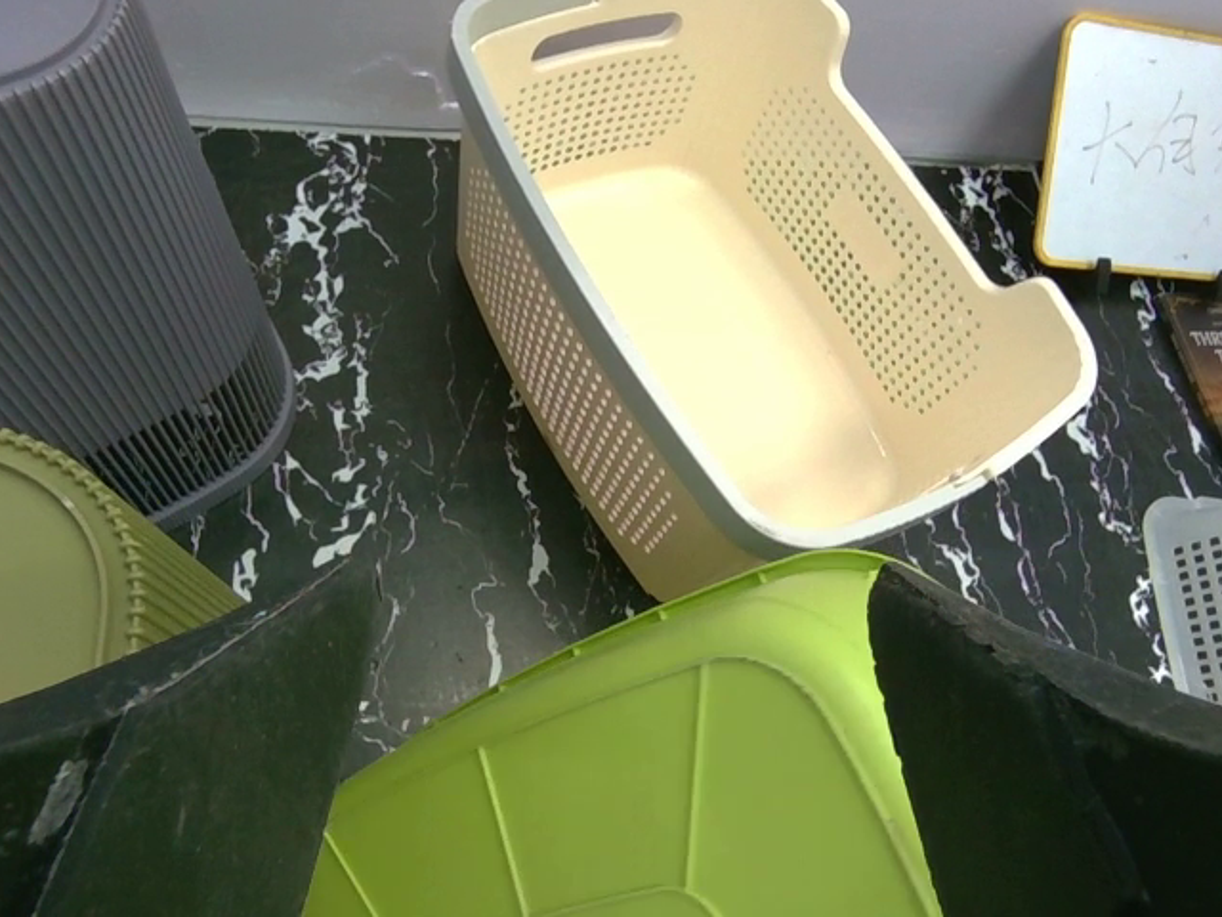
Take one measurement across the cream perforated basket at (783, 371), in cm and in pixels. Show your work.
Actual span ≈ 29.1 cm
Opposite edges: (514, 375), (885, 143)
Span in pixels = √((885 - 514)² + (375 - 143)²) = 438 px
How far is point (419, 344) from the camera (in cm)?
58.4
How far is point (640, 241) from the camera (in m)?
0.66
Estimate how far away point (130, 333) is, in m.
0.35
